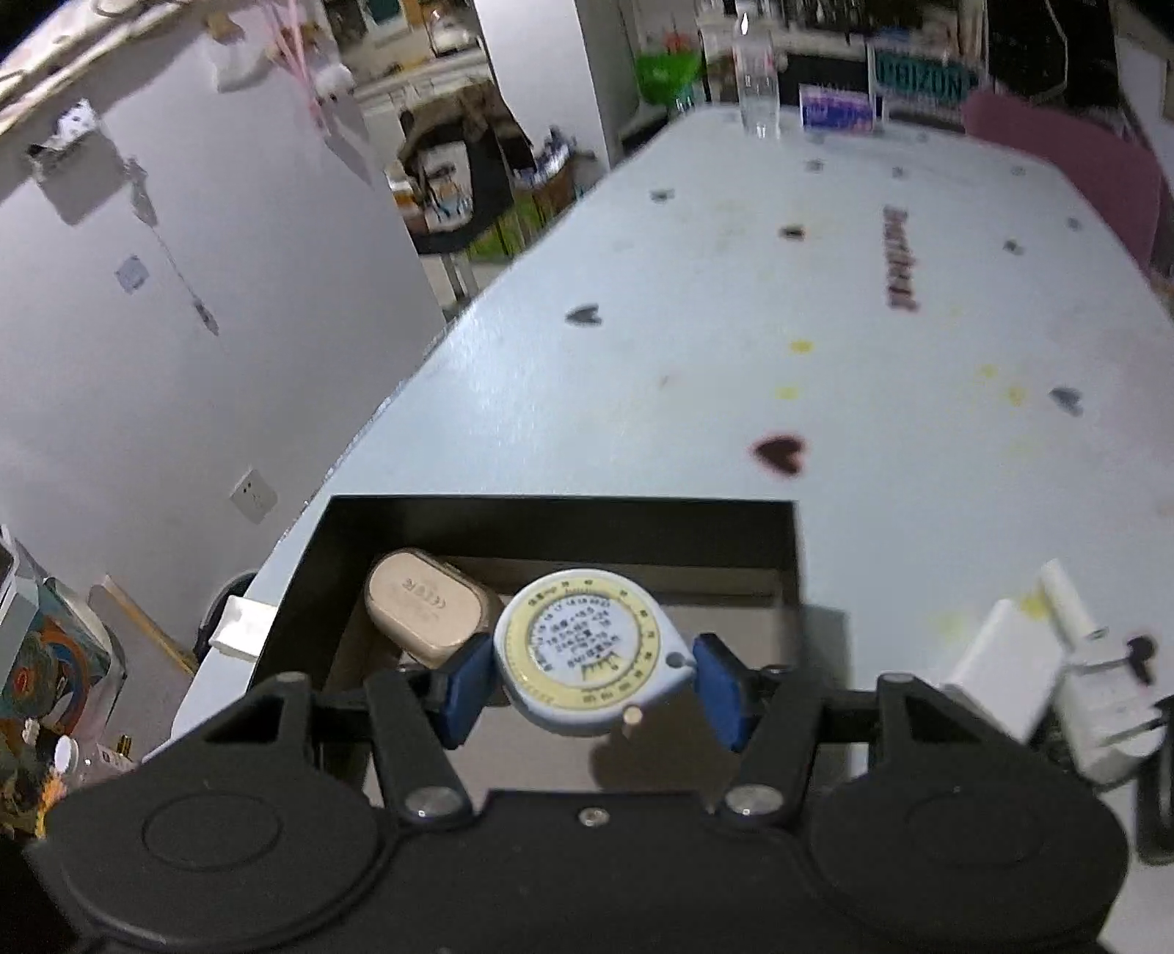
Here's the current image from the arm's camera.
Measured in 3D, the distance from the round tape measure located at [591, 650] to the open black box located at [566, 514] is 86 mm.
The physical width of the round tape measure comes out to 44 mm.
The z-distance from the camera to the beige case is 211 mm.
